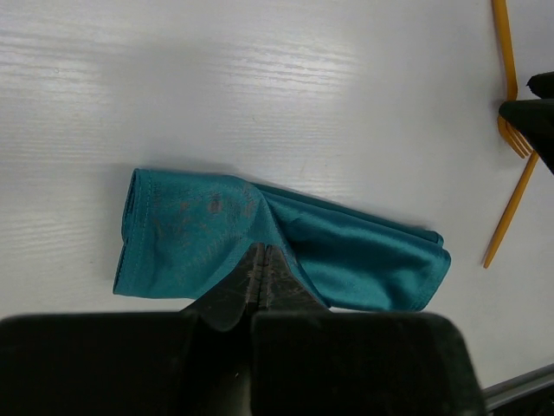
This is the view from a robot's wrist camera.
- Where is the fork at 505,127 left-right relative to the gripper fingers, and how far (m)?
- Right by 0.20m.
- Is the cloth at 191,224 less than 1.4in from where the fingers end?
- Nope.
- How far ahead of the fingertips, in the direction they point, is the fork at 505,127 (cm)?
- 15cm.
